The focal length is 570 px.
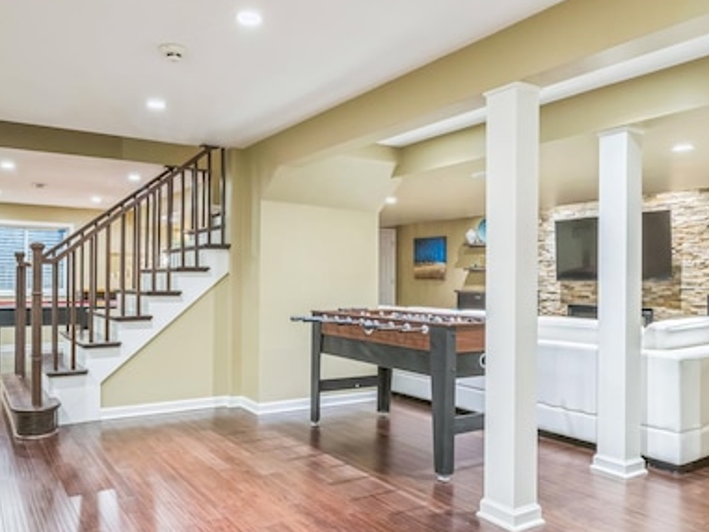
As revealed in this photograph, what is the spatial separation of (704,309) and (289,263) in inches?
217

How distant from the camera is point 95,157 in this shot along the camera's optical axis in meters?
5.21

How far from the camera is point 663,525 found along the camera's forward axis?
3.01 m

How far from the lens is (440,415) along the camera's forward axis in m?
3.54

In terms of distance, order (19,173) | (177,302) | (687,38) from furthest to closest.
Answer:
(19,173) > (177,302) > (687,38)

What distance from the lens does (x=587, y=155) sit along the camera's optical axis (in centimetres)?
543

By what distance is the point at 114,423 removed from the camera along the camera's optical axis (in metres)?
4.54

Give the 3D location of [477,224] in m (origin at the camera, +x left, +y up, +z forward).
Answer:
(-2.14, 0.74, 10.60)

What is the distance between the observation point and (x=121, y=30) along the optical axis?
2820 millimetres

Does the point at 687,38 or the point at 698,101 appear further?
the point at 698,101

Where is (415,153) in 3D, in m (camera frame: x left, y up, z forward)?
(-0.56, 1.08, 5.66)

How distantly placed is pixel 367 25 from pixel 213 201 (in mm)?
3281

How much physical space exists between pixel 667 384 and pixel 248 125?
350 cm

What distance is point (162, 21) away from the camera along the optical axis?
2.74 m

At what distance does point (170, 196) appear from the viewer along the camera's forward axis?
16.9ft

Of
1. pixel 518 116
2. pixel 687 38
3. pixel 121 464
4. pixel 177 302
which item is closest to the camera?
pixel 687 38

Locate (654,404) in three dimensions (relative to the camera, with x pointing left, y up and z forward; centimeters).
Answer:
(-191, -90, 395)

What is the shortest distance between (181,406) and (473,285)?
6.87m

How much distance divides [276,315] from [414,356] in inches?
70.6

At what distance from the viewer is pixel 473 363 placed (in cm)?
373

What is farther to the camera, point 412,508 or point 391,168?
point 391,168

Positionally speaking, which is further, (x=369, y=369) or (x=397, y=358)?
(x=369, y=369)

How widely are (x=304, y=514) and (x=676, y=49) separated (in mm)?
3198
